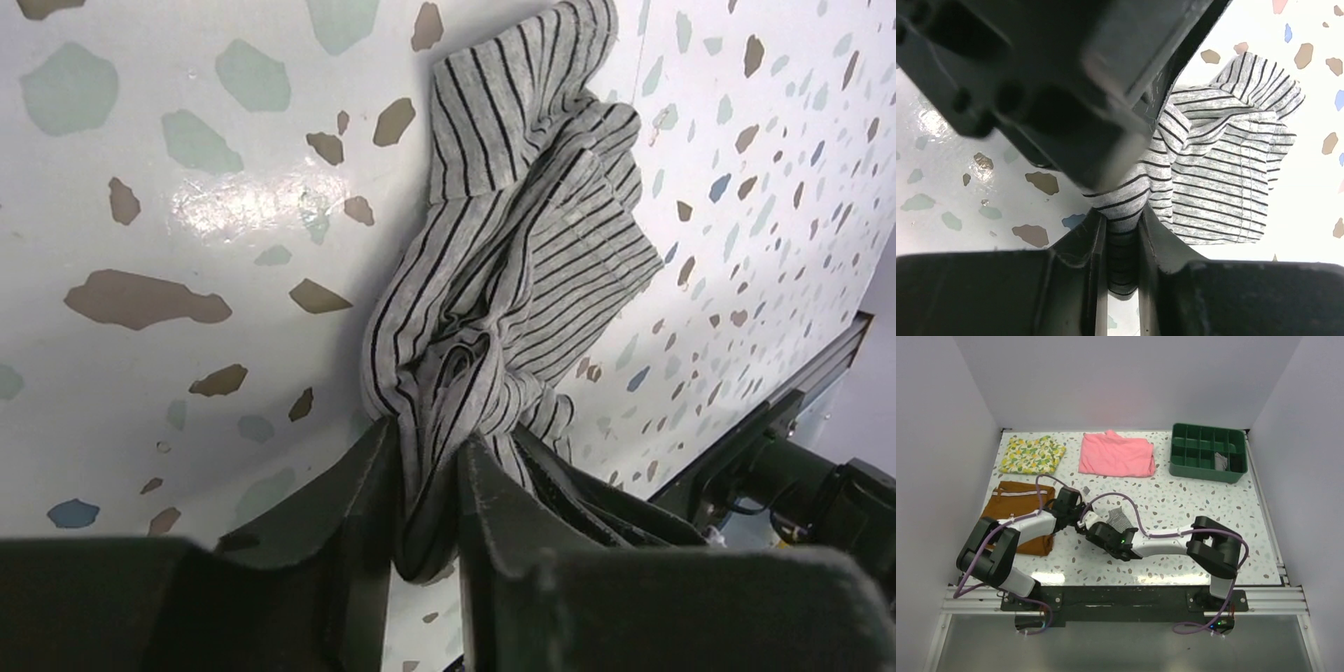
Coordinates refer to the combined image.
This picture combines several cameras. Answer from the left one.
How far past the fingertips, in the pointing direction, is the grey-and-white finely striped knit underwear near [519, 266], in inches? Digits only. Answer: 1.2
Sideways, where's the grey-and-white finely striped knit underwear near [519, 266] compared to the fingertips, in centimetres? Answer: right by 2.5
